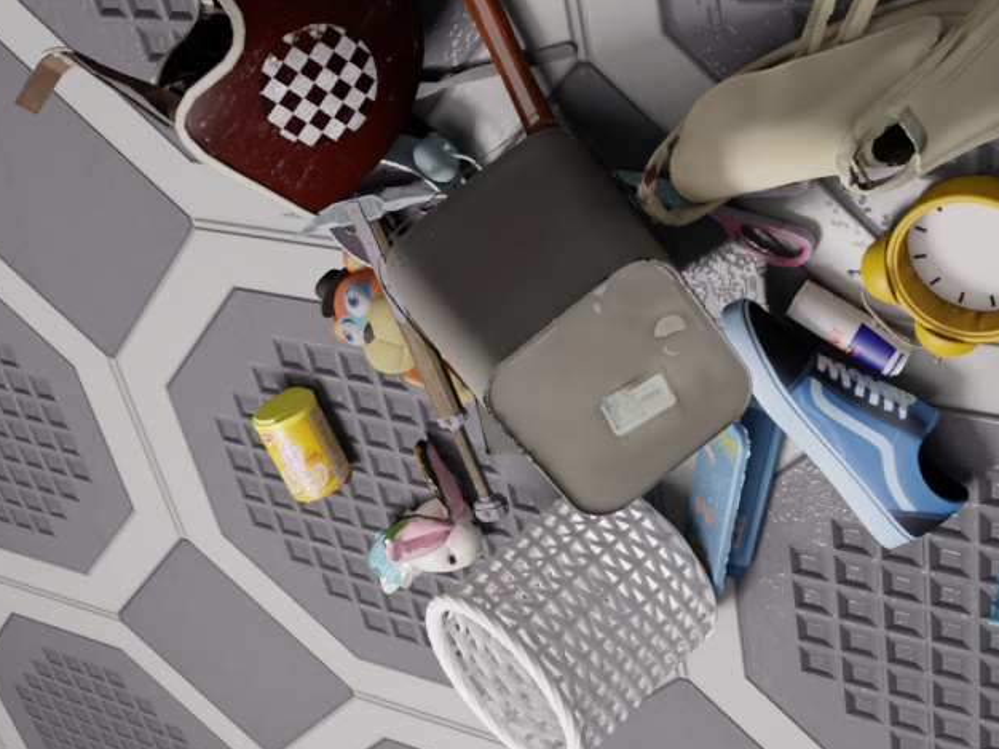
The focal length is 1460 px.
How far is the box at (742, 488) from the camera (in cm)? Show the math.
Edge pixels: (763, 411), (714, 590)
Physical size ~ 15.8 cm
Size in pixels = sqrt((763 - 714)**2 + (590 - 411)**2) = 186 px
Distance = focal length * physical size / size in pixels = 1460 * 15.8 / 186 = 124.0 cm
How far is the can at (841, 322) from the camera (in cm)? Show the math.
Edge pixels: (794, 297), (907, 363)
Physical size ~ 9.8 cm
Size in pixels = sqrt((907 - 794)**2 + (363 - 297)**2) = 131 px
Distance = focal length * physical size / size in pixels = 1460 * 9.8 / 131 = 109.2 cm
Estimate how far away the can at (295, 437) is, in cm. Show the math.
Edge pixels: (275, 394), (327, 496)
Physical size ~ 11.7 cm
Size in pixels = sqrt((327 - 275)**2 + (496 - 394)**2) = 114 px
Distance = focal length * physical size / size in pixels = 1460 * 11.7 / 114 = 149.8 cm
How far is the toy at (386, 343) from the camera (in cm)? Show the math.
Edge pixels: (345, 252), (467, 402)
Physical size ~ 17.2 cm
Size in pixels = sqrt((467 - 345)**2 + (402 - 252)**2) = 193 px
Distance = focal length * physical size / size in pixels = 1460 * 17.2 / 193 = 130.1 cm
